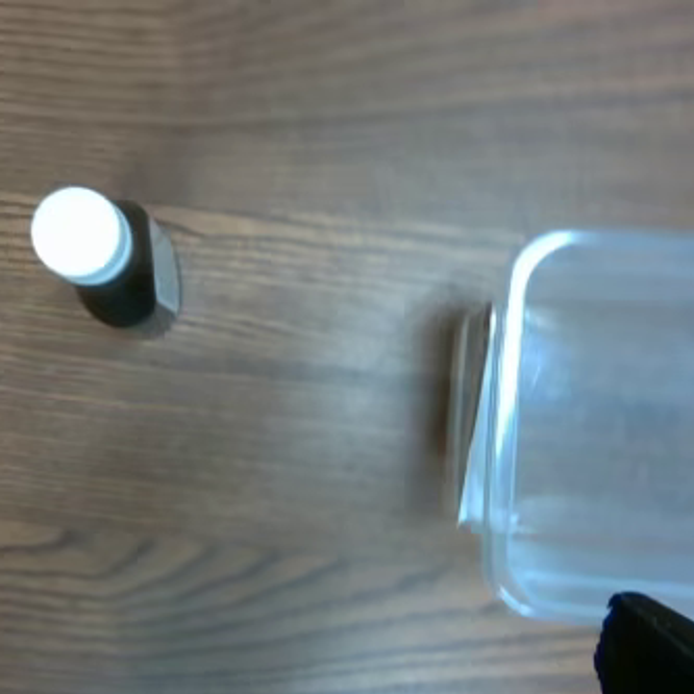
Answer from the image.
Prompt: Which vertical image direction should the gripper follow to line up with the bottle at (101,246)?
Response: up

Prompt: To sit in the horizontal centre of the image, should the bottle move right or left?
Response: right

